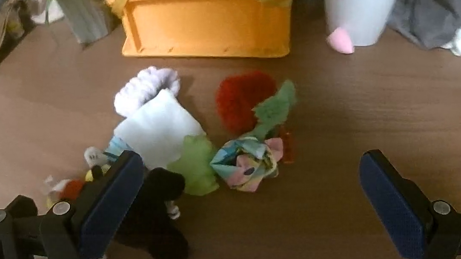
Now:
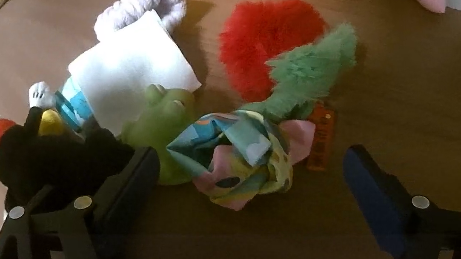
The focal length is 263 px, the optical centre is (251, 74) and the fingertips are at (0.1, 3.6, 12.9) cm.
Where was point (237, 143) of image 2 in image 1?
[250, 150]
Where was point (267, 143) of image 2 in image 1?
[264, 147]
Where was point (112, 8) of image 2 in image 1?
[127, 88]
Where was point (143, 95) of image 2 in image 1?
[174, 144]
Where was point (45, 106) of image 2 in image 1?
[102, 164]
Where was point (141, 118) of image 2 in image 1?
[183, 155]
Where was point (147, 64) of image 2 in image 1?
[170, 124]
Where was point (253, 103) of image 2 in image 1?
[247, 133]
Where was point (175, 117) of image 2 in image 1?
[208, 148]
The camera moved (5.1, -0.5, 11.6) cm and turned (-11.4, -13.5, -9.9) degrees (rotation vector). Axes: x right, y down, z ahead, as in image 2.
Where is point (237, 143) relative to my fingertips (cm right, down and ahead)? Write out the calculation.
Match in image 1: (250, 150)
Lens distortion: small
Corrected for the turn = (250, 150) rotated by (11.4, 13.5, 9.9) degrees = (303, 101)
Parallax in x = 303 - 237 = 66 px
Pixels from centre = 303 - 251 = 52 px
Depth = (focal length × move right - pixels from centre × move ahead) / parallax = (263 × 5.1 - 52 × 11.6) / 66 = (1341.3 - 603.2) / 66 = 738.1 / 66 = 11.2 cm
Right of the camera = (x - centre x) × depth / focal length = (237 - 251) × 11.2 / 263 = -0.6 cm
Down from the camera = (y - centre y) × depth / focal length = (143 - 74) × 11.2 / 263 = 2.9 cm
Offset = (right, down, depth) - fingertips = (-0.6, 2.9, 11.2) - (0.1, 3.6, 12.9) = (-0.7, -0.7, -1.7) cm
Would the fingertips close on that exact spot? maybe
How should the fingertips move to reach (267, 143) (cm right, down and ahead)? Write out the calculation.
Match in image 1: (264, 147)
Lens distortion: small
Corrected for the turn = (264, 147) rotated by (11.4, 13.5, 9.9) degrees = (318, 101)
Parallax in x = 318 - 267 = 51 px
Pixels from centre = 318 - 251 = 67 px
Depth = (focal length × move right - pixels from centre × move ahead) / parallax = (263 × 5.1 - 67 × 11.6) / 51 = (1341.3 - 777.2) / 51 = 564.1 / 51 = 11.1 cm
Right of the camera = (x - centre x) × depth / focal length = (267 - 251) × 11.1 / 263 = 0.7 cm
Down from the camera = (y - centre y) × depth / focal length = (143 - 74) × 11.1 / 263 = 2.9 cm
Offset = (right, down, depth) - fingertips = (0.7, 2.9, 11.1) - (0.1, 3.6, 12.9) = (0.6, -0.7, -1.8) cm
Would the fingertips close on that exact spot? maybe
